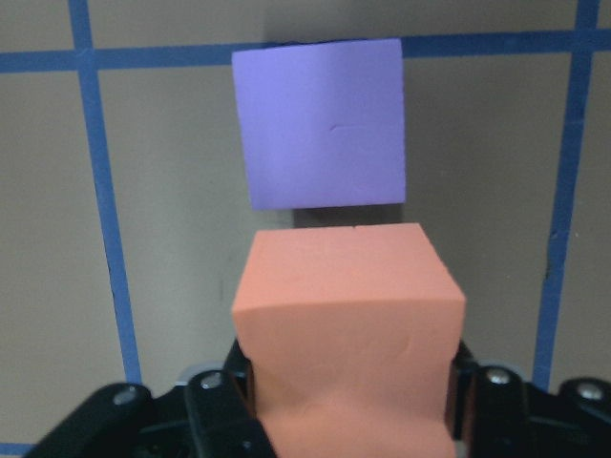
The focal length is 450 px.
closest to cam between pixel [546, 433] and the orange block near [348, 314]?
Pixel [546, 433].
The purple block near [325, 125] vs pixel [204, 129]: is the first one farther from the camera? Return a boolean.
False
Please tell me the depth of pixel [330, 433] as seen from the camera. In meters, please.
0.133 meters.
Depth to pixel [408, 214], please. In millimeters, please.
232 millimeters.
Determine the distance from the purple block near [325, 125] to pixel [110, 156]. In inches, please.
5.1 inches.
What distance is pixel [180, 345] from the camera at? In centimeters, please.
26.1 centimeters.
